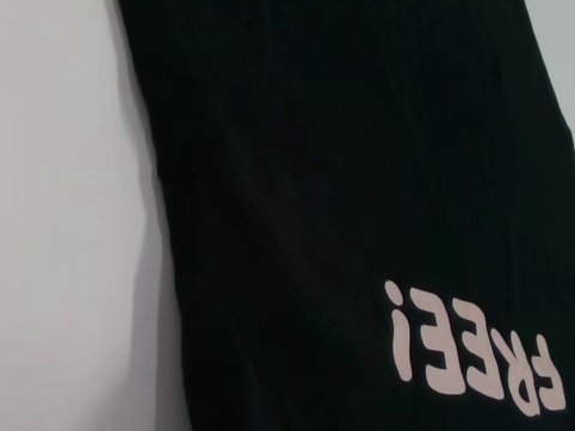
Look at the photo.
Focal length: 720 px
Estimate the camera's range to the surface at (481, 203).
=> I'd say 47.7 cm.
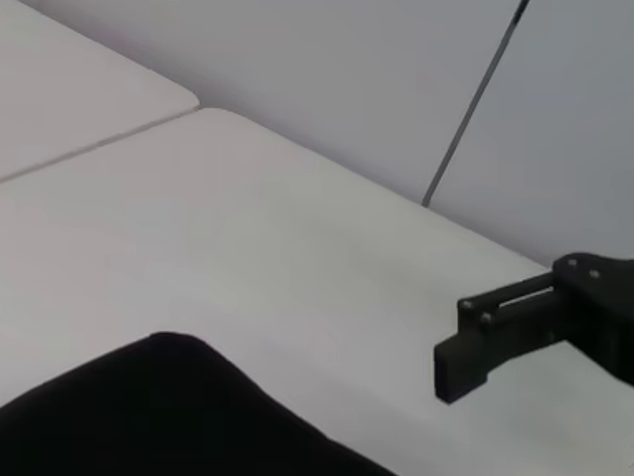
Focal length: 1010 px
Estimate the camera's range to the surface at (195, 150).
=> I'd say 73.1 cm.
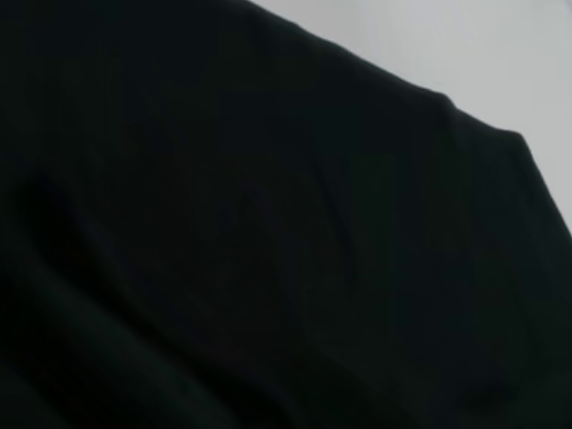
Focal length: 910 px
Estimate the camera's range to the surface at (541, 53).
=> I'd say 90.5 cm.
